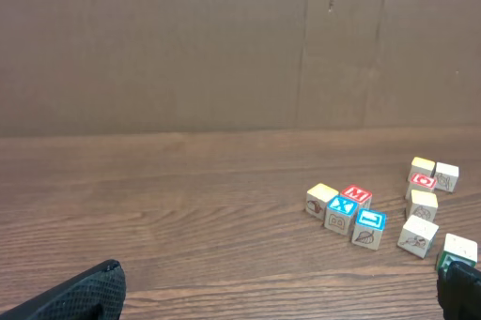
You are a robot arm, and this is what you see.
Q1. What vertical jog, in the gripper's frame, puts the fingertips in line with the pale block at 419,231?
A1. Down 131 mm.

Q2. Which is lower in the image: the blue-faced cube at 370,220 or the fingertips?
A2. The fingertips.

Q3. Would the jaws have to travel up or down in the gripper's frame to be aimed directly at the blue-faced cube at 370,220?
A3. Down.

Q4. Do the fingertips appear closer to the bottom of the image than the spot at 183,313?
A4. No.

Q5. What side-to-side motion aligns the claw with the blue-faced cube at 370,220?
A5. Right 101 mm.

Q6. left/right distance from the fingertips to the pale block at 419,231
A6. Right 151 mm.

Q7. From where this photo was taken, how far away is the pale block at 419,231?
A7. Roughly 327 mm.

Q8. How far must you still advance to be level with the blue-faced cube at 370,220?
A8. Roughly 207 mm.

